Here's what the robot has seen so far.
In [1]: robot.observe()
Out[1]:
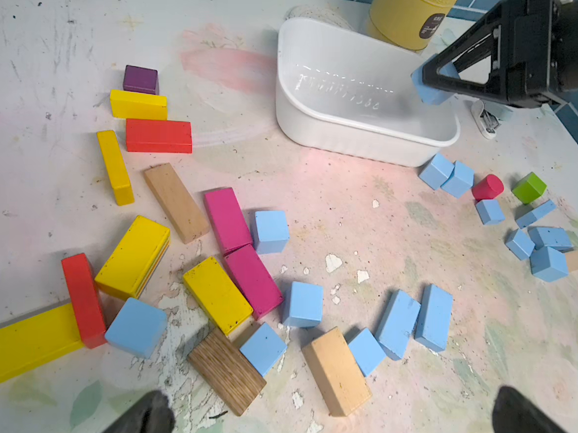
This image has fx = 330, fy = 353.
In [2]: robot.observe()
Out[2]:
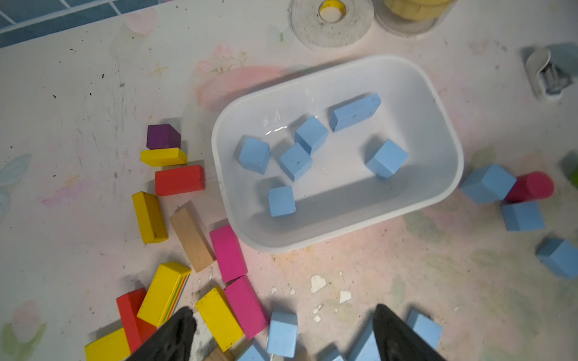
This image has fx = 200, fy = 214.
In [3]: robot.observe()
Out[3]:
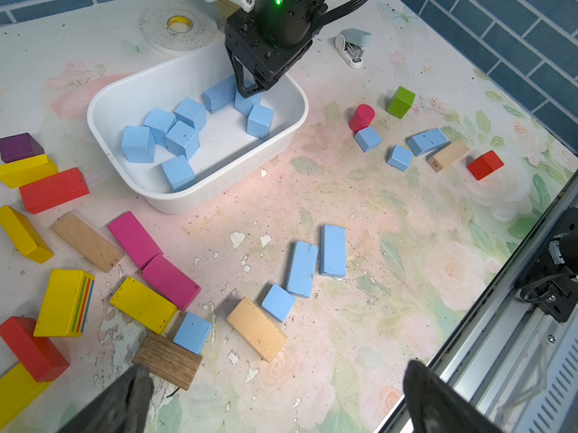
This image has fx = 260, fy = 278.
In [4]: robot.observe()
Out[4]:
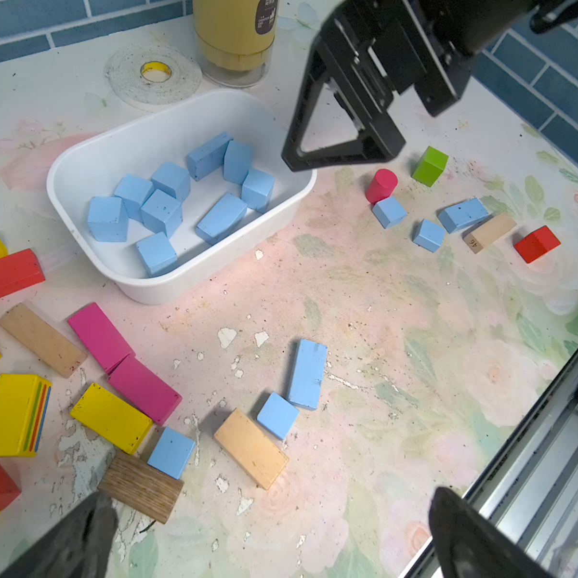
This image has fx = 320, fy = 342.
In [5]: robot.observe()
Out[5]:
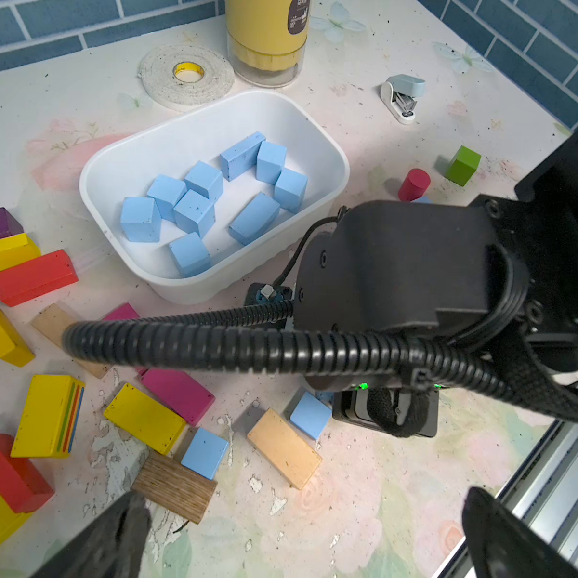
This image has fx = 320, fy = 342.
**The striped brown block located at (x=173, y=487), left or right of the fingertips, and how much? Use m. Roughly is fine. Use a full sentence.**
Taken left-right from the claw, the striped brown block located at (x=173, y=487) is located 0.10 metres left.

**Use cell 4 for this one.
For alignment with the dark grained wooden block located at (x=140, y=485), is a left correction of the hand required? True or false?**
True

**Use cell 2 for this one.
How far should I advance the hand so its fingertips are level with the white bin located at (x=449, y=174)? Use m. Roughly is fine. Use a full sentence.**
Moving straight along its axis, the tool tip reaches the level of the white bin located at (x=449, y=174) after 0.12 metres.

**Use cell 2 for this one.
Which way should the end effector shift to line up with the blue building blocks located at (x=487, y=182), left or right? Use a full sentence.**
Horizontally, the blue building blocks located at (x=487, y=182) is offset from the gripper to the right.

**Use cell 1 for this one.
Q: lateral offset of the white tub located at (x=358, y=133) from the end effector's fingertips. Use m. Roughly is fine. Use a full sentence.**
Relative to the jaws, the side-to-side position of the white tub located at (x=358, y=133) is 0.03 metres right.

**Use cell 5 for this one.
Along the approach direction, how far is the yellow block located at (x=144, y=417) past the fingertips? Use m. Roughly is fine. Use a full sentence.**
Along the tool axis, the yellow block located at (x=144, y=417) sits beyond the tool tip by 0.14 metres.

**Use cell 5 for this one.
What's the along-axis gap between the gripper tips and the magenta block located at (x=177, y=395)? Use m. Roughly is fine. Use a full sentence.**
The forward offset of the magenta block located at (x=177, y=395) from the gripper's fingertips along the approach axis is 0.16 metres.

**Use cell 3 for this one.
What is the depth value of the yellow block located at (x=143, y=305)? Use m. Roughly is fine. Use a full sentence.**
In camera coordinates, the yellow block located at (x=143, y=305) has a depth of 0.26 metres.

